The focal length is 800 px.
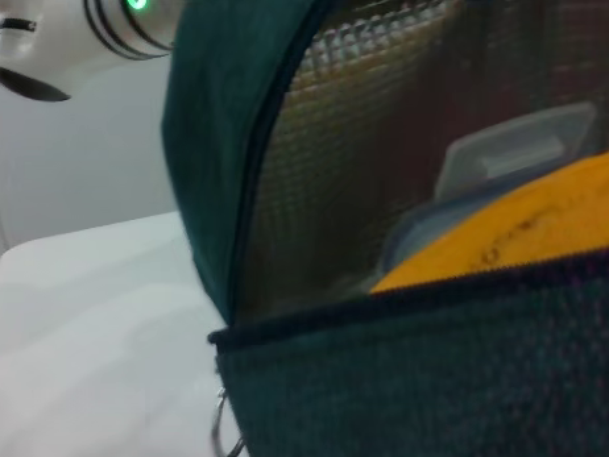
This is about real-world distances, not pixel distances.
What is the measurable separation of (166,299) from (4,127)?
0.792 metres

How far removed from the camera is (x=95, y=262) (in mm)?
637

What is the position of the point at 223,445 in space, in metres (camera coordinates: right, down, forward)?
(-0.041, 0.109, 0.404)

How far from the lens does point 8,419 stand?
0.442 m

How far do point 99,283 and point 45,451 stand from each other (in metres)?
0.201

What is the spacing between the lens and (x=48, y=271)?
63.1 centimetres

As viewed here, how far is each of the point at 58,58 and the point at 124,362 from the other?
18.7 centimetres

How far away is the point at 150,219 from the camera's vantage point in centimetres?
72.2

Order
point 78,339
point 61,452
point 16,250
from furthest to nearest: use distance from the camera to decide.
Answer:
point 16,250, point 78,339, point 61,452

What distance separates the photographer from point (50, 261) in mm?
649

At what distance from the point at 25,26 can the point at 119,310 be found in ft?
0.652

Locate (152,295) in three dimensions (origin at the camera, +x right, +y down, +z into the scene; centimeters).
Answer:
(-10.9, 4.8, 57.1)

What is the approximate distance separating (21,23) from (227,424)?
265mm

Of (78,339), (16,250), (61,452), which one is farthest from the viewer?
(16,250)

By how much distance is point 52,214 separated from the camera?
4.256 ft

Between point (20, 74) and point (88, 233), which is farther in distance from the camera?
point (88, 233)

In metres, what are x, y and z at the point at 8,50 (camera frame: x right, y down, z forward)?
(-0.180, -0.108, 0.480)

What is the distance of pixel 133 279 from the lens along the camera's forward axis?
0.599m

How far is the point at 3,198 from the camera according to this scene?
1.274 m

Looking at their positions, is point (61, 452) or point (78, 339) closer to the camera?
point (61, 452)

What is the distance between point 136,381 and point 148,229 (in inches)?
9.78

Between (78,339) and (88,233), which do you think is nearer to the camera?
(78,339)

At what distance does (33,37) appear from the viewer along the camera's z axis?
0.469 metres
